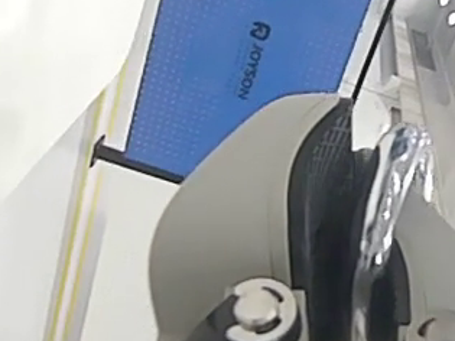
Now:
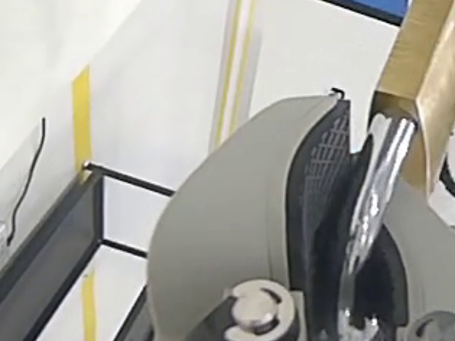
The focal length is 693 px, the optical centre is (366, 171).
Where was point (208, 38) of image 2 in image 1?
[50, 221]
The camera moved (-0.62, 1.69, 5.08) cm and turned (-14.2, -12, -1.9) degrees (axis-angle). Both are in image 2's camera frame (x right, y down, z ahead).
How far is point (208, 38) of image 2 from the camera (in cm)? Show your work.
Same point in image 1: (50, 221)
Lens distortion: small
With the camera's turn undone = (50, 221) rotated by (14.2, 12, 1.9) degrees = (211, 42)
Shift in y = 42 - 38 = 4 px, too small to triangulate
Depth ≈ 360.0 cm
